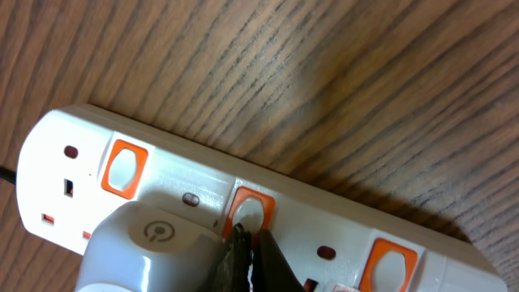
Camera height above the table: 107 mm.
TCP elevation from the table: 28 mm.
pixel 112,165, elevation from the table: 23 mm.
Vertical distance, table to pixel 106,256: 55 mm.
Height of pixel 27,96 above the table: 0 mm.
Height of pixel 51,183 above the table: 25 mm.
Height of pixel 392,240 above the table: 19 mm.
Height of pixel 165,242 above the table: 47 mm.
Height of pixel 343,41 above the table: 0 mm.
